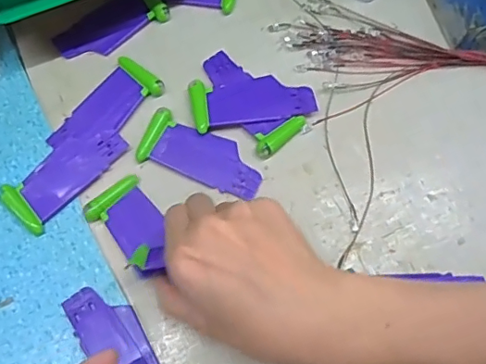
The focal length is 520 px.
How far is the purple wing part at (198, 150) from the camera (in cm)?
37.3
